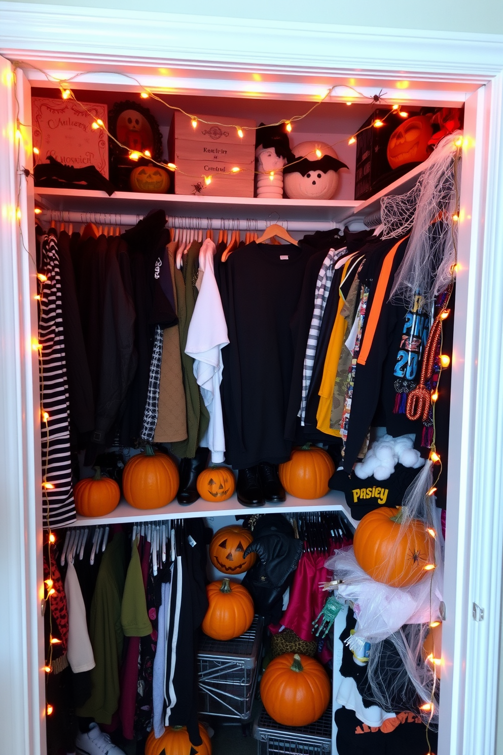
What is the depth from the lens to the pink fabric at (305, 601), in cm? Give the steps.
Opposite edges: (322, 553), (298, 636)
True span across the view ≈ 37.7 cm
Span in the image = √((322 − 298)² + (636 − 553)²) = 86 px
Focal length ≈ 500 px
Distance from the camera = focal length × true span ÷ span in the image = 500 × 37.7 ÷ 86 = 219.2 cm
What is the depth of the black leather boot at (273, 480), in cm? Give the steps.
Opposite edges: (267, 462), (275, 503)
True span across the view ≈ 18.5 cm
Span in the image = √((275 − 267)² + (503 − 462)²) = 42 px
Distance from the camera = focal length × true span ÷ span in the image = 500 × 18.5 ÷ 42 = 220.2 cm
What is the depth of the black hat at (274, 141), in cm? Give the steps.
Opposite edges: (283, 124), (283, 158)
True span across the view ≈ 15.1 cm
Span in the image = 158 − 124 = 34 px
Distance from the camera = focal length × true span ÷ span in the image = 500 × 15.1 ÷ 34 = 222.1 cm
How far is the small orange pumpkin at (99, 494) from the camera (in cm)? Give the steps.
Opposite edges: (96, 466), (96, 516)
True span across the view ≈ 19.7 cm
Span in the image = 516 − 466 = 50 px
Distance from the camera = focal length × true span ÷ span in the image = 500 × 19.7 ÷ 50 = 197.0 cm
